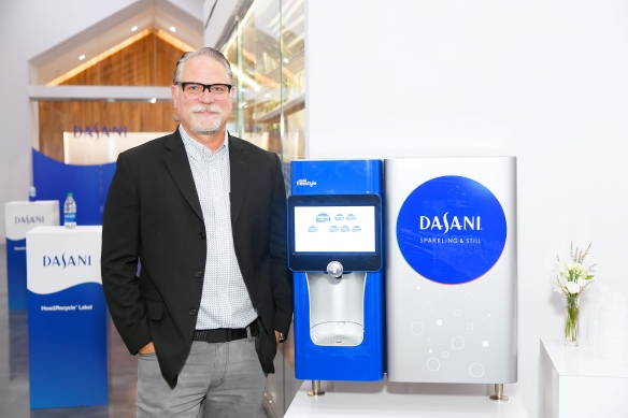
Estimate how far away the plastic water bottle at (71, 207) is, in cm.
451.2
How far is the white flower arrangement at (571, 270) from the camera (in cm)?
204.1
